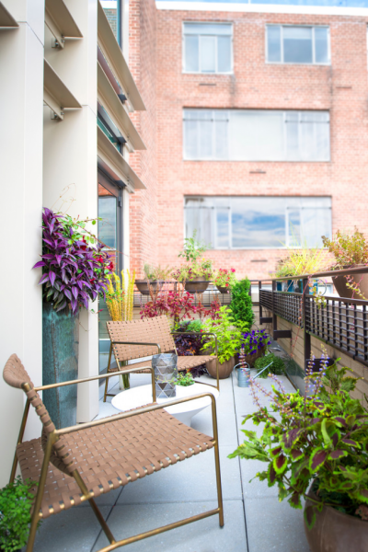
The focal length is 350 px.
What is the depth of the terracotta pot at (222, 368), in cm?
406.2
